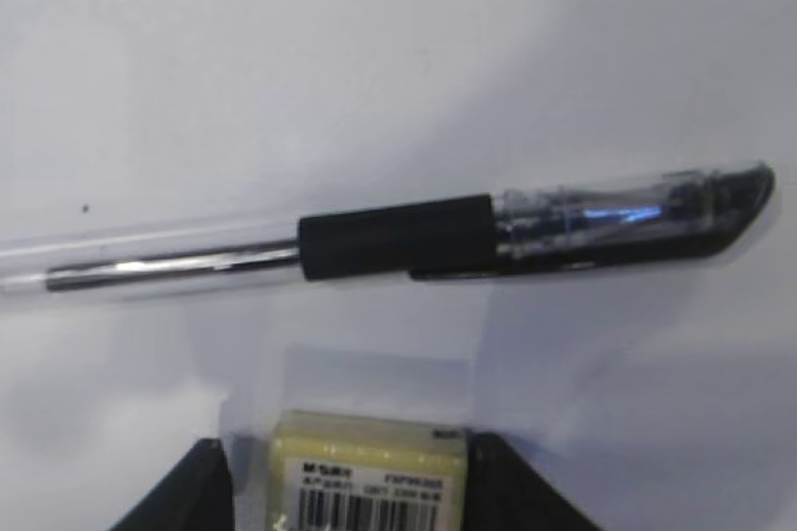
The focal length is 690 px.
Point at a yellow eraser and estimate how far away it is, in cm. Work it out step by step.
Pixel: (368, 492)
Edge pixels: (267, 477), (464, 500)
Span in pixels = sqrt((464 - 267)**2 + (500 - 477)**2) = 198 px
Physical span ~ 3.1 cm
Depth = focal length * physical span / span in pixels = 690 * 3.1 / 198 = 10.8 cm
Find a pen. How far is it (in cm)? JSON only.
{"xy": [389, 242], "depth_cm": 10.1}
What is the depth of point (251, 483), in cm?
12.2
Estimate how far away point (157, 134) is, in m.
0.108
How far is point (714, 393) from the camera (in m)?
0.109
